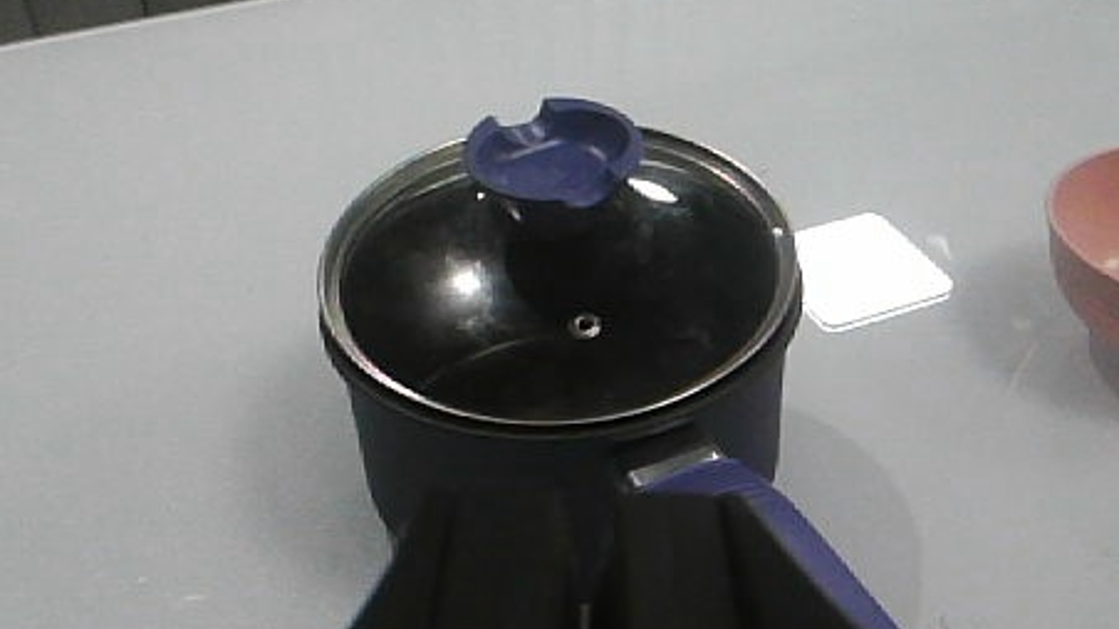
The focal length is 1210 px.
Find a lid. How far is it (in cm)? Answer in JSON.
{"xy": [570, 266], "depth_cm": 41.1}
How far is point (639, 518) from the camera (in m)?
0.105
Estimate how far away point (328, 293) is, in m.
0.426
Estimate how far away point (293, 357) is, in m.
0.542
